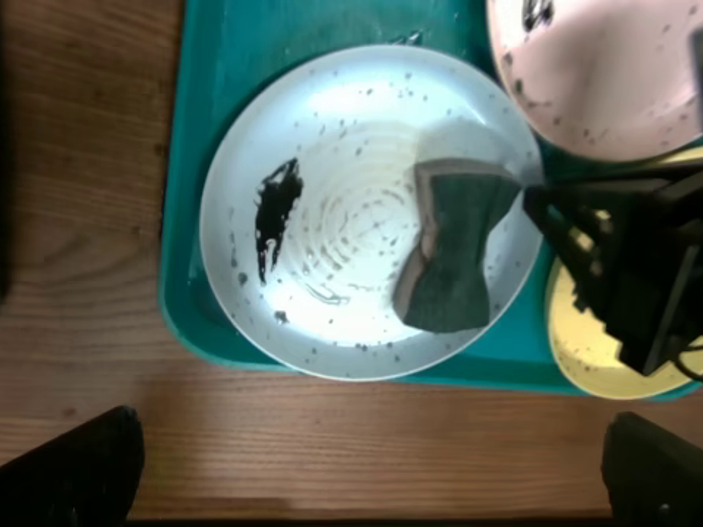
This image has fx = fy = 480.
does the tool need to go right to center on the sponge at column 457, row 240 yes
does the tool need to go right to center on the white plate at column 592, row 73 yes
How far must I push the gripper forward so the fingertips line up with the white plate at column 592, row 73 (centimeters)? Estimated 20.8 cm.
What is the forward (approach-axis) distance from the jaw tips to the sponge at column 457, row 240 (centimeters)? 16.1 cm ahead.
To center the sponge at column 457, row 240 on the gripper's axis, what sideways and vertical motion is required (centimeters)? In the tool frame, pointing the fingers straight at the sponge at column 457, row 240 calls for a shift of 4.4 cm right and 2.7 cm down.
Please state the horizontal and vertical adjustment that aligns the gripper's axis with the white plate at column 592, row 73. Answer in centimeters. The gripper should go 12.0 cm right and 5.2 cm up.
